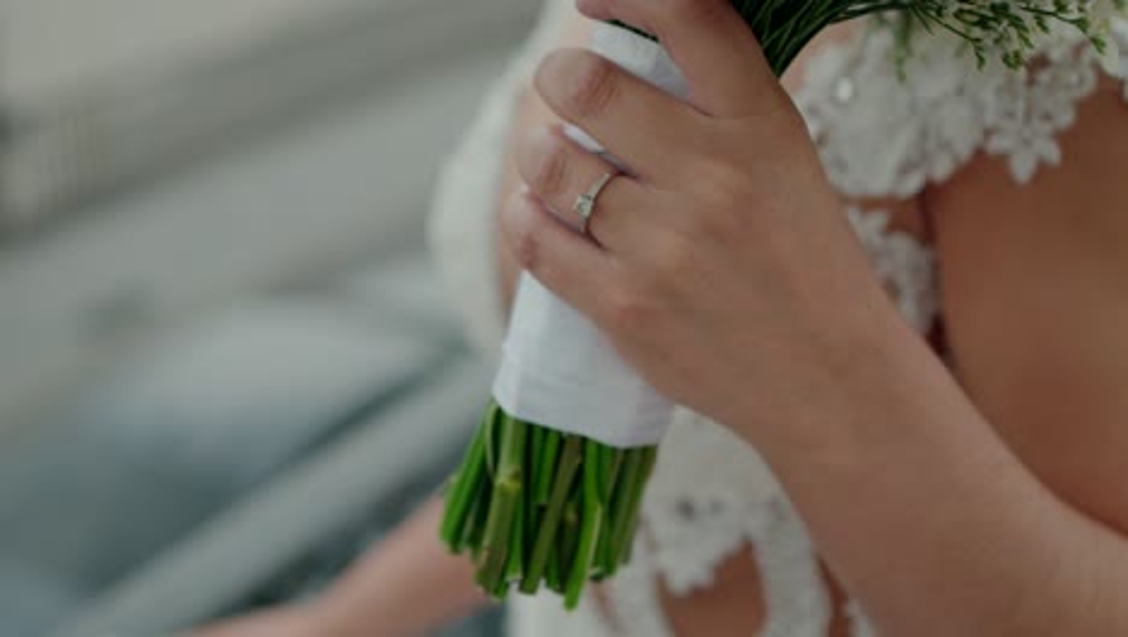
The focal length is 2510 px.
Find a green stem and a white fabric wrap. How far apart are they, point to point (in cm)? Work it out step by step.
Green stem: at (553, 512), depth: about 71.9 cm
White fabric wrap: at (567, 339), depth: about 68.7 cm
Difference in the image plane: about 5.0 cm
Depth difference = 71.9 - 68.7 = 3.2 cm
Straight-line distance = sqrt(difference in the image plane^2 + depth difference^2) = sqrt(5.0^2 + 3.2^2) = 5.9 cm
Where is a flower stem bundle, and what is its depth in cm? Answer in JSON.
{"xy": [543, 507], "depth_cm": 72.2}
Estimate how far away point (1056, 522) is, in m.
0.673
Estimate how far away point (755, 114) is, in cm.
63.4
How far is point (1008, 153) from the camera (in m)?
0.695
